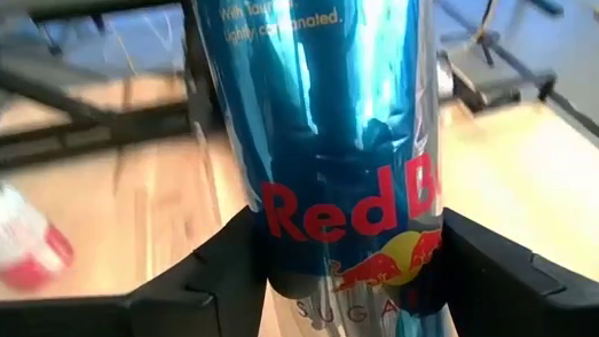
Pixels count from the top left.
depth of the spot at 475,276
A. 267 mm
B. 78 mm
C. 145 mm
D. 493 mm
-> B
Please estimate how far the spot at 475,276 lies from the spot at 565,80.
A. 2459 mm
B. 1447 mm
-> A
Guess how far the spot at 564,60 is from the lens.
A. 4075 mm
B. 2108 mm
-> B
